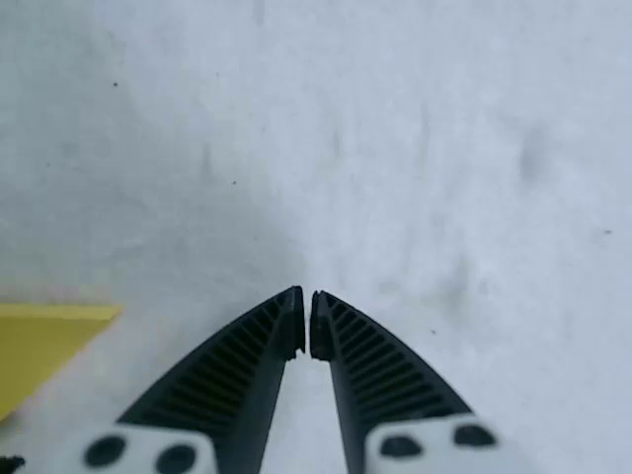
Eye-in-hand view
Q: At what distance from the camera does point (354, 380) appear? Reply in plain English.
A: I'd estimate 9.5 cm.
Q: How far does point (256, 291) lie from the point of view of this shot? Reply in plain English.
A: It's 13.3 cm away.
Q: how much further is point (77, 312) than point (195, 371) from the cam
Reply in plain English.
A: I'd say 3.2 cm.
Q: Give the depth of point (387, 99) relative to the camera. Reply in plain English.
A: 12.9 cm, roughly.
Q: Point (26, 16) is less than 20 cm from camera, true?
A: Yes
